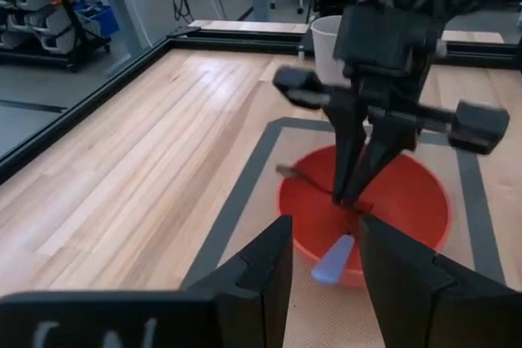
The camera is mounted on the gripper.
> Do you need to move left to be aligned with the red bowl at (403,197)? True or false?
false
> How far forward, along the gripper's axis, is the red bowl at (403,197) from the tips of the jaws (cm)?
Still 20.4 cm.
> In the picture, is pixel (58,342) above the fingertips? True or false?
False.
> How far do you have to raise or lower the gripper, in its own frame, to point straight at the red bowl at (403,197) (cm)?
Move the gripper 7.6 cm down.
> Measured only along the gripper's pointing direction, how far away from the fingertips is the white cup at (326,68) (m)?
Estimated 0.431 m.
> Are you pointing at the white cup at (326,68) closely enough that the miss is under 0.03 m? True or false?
false
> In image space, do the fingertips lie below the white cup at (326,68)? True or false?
True.
